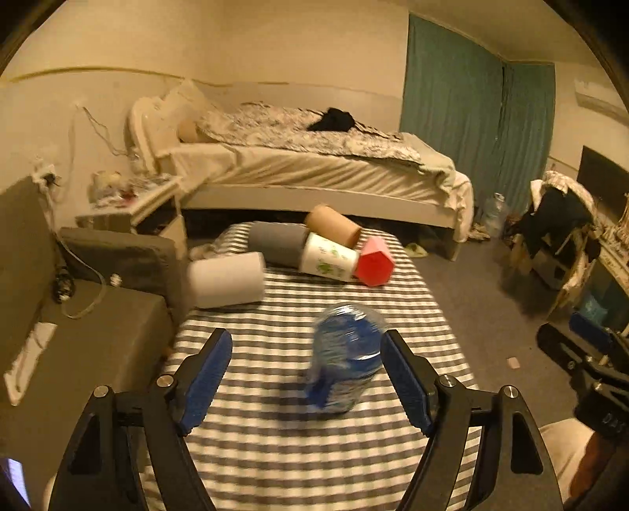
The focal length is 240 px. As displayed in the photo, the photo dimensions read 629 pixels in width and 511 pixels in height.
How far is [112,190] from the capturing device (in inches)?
29.76

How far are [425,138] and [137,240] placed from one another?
10.072 ft

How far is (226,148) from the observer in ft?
3.85

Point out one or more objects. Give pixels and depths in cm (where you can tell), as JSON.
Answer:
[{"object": "blue label", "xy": [321, 391], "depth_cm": 20.2}, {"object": "grey sofa", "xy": [79, 315]}, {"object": "bed", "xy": [315, 169], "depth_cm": 119.7}, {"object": "checkered table", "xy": [283, 444], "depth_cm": 19.1}]

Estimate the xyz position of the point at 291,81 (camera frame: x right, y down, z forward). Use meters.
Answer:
(-0.144, -2.024, 2.031)

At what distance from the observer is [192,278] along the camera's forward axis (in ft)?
0.96

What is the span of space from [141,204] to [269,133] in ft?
2.92

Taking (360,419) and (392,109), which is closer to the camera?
(360,419)

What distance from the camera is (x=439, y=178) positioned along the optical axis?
1.18 meters

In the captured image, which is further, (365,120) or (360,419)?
(365,120)

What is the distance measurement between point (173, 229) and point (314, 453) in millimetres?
1271

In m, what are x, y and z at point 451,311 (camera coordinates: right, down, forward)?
(0.779, 0.224, 1.105)

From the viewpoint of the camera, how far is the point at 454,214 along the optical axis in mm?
1305

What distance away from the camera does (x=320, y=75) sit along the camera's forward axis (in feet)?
6.53

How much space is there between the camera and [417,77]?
195.1 centimetres

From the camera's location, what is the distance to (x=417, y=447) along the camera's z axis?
185 mm

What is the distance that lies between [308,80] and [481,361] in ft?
9.32

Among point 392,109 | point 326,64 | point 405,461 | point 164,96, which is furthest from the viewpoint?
point 392,109
